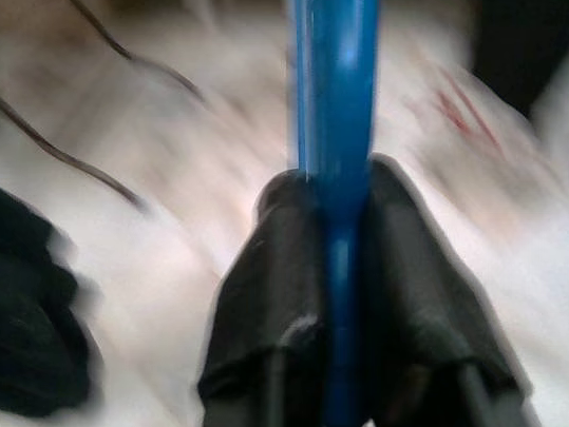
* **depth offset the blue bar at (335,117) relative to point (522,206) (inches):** -35
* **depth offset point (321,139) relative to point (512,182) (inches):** -36
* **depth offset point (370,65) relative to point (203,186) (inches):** -37
